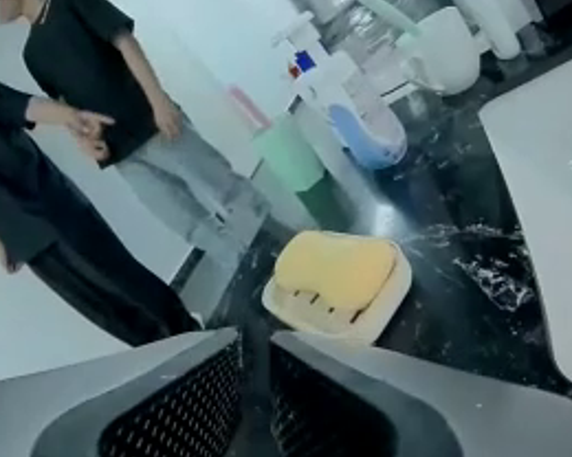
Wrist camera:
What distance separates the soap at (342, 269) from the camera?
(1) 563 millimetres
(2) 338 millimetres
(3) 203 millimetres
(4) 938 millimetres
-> (3) 203 millimetres
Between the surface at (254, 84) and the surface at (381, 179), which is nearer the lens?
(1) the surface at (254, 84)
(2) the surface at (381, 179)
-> (2) the surface at (381, 179)
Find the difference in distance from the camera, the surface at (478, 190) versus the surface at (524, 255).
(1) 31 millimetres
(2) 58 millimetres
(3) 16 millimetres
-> (2) 58 millimetres
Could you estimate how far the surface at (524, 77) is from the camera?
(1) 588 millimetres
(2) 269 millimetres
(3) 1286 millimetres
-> (2) 269 millimetres
